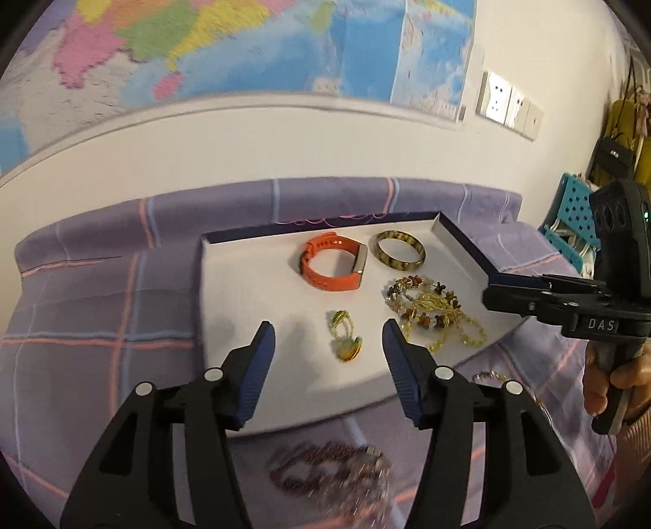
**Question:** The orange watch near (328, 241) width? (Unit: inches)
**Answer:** 2.3 in.

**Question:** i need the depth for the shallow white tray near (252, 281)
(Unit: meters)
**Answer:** 0.222 m.

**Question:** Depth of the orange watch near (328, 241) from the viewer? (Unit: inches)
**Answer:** 10.3 in.

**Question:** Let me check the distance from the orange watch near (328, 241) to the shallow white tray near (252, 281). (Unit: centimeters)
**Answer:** 9.0 cm.

